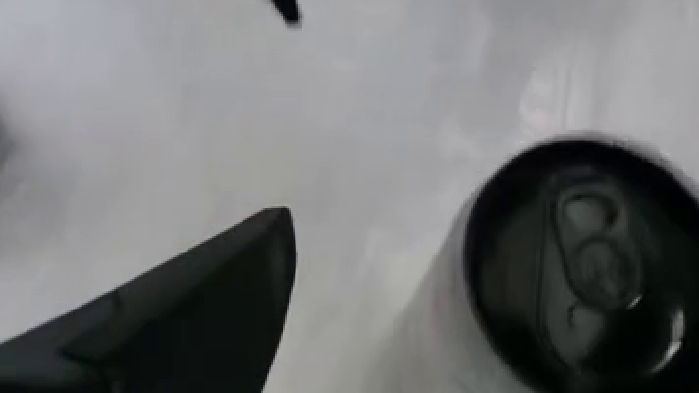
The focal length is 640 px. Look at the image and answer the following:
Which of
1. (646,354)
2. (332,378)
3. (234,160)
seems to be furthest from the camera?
(234,160)

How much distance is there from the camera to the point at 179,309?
0.081m

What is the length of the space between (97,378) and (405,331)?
0.205 m

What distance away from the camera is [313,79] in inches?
12.14

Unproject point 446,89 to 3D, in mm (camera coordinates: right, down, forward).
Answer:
(48, -53, 309)

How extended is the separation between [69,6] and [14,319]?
145 mm

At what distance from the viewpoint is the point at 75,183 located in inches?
11.24

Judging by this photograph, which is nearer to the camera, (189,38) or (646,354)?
(646,354)

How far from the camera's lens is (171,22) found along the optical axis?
12.48 inches

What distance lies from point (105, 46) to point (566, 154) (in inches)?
9.91

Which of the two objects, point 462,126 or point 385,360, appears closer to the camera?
point 385,360

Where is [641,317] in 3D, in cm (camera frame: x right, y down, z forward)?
(5.3, 2.2, 11.1)

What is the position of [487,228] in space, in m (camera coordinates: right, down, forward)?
(0.026, 0.006, 0.118)

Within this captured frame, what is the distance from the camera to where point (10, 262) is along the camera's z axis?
0.895ft

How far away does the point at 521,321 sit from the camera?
11.2 cm

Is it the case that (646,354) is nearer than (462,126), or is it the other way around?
(646,354)

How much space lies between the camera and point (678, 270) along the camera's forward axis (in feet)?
0.373

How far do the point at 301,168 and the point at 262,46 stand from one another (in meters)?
0.068

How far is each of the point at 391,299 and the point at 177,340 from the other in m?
0.194

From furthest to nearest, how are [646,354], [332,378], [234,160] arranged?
[234,160] > [332,378] > [646,354]

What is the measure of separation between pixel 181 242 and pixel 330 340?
0.073 meters

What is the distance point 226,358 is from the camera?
9.3 cm

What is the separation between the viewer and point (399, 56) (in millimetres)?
315
